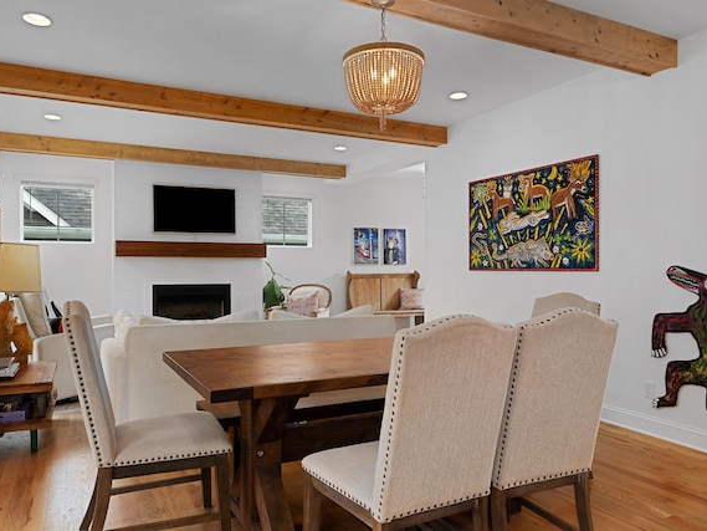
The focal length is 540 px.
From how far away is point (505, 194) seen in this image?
485 cm

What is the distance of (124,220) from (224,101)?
292 cm

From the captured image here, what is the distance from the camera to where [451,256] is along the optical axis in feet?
18.1

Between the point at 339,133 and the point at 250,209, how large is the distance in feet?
8.78

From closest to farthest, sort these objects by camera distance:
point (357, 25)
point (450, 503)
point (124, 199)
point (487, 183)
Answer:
point (450, 503) → point (357, 25) → point (487, 183) → point (124, 199)

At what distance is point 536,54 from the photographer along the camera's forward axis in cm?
372

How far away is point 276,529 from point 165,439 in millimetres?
554

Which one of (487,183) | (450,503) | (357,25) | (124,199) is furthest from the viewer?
(124,199)

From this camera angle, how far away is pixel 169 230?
6.93m

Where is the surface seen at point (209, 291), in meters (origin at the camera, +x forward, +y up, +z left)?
(7.20, -0.35, 1.92)

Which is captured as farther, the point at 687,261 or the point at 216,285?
the point at 216,285

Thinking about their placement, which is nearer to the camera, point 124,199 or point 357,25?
point 357,25

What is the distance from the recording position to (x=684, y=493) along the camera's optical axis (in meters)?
2.73

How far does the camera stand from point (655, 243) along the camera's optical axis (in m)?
3.68

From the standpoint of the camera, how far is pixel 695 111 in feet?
11.3

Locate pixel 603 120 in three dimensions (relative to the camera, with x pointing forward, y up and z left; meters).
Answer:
(4.03, 1.07, -1.83)

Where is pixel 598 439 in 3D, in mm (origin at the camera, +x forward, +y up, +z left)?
(3561, -1128, -1585)

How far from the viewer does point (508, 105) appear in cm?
483

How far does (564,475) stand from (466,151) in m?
3.85

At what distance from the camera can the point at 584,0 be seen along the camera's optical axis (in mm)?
3000

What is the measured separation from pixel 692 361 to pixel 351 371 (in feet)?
8.20

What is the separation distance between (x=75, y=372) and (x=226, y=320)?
175cm
